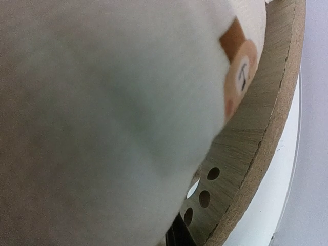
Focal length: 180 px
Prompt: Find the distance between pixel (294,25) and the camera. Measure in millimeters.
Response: 82 mm

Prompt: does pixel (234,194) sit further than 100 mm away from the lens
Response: no

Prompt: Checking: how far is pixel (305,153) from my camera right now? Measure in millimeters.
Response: 259 mm

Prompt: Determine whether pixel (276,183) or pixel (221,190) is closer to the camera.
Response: pixel (221,190)

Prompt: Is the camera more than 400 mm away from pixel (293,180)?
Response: no

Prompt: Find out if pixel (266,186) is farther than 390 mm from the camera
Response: no

